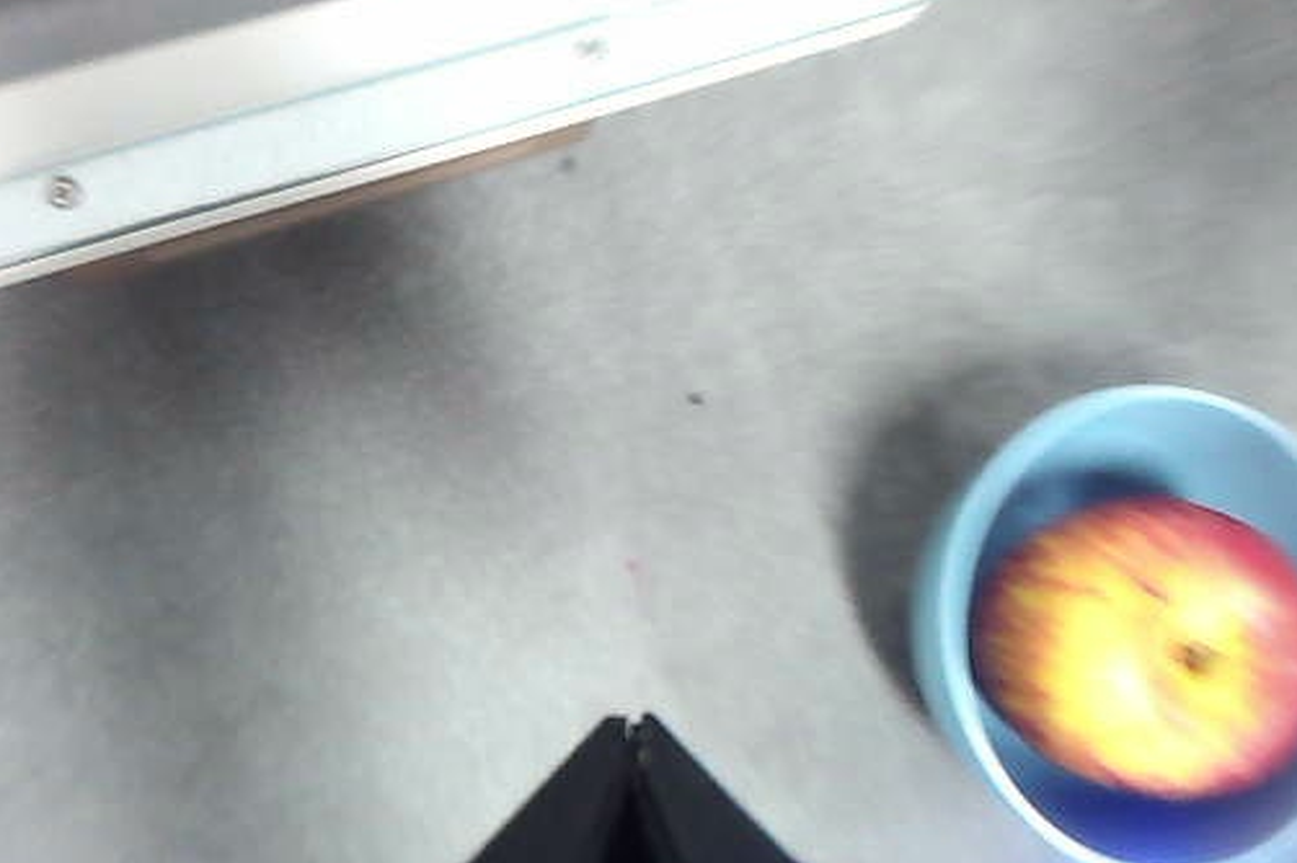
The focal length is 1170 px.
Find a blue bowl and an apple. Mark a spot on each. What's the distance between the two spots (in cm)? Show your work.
Blue bowl: pixel (1135, 437), depth ≈ 30.6 cm
Apple: pixel (1153, 642), depth ≈ 26.7 cm
Difference in the image plane ≈ 5.1 cm
Depth difference = 30.6 - 26.7 = 3.9 cm
Total distance = sqrt(difference in the image plane^2 + depth difference^2) = sqrt(5.1^2 + 3.9^2) = 6.4 cm
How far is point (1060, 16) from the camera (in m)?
0.353
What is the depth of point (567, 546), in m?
0.307
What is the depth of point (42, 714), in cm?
27.6
